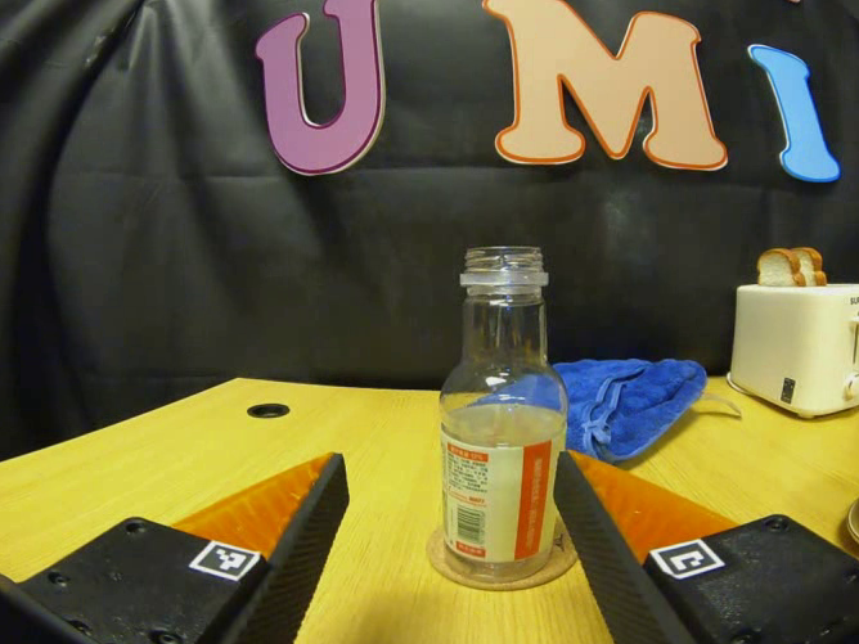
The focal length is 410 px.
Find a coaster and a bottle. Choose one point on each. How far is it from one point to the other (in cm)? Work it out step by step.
Coaster: at (563, 555), depth ~ 17.3 cm
Bottle: at (500, 392), depth ~ 15.7 cm
Offset in the image plane ~ 12.5 cm
Depth offset = 17.3 - 15.7 = 1.6 cm
Straight-line distance = sqrt(offset in the image plane**2 + depth offset**2) = sqrt(12.5**2 + 1.6**2) = 12.6 cm
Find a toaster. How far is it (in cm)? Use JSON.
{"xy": [804, 328], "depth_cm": 30.3}
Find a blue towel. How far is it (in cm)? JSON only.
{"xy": [633, 395], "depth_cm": 34.3}
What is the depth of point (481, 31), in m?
0.497
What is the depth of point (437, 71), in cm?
51.1
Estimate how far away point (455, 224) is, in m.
0.529
